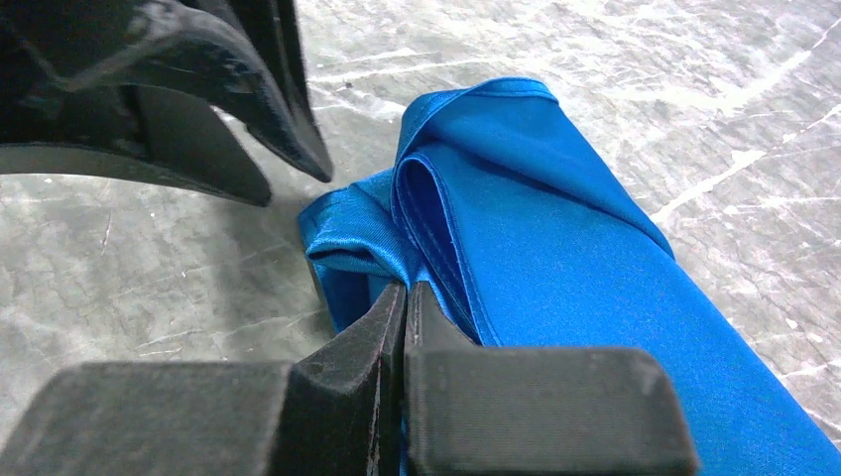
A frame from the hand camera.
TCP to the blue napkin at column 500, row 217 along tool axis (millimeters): 36
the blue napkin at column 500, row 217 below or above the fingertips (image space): above
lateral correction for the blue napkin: right
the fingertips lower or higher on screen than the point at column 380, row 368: higher
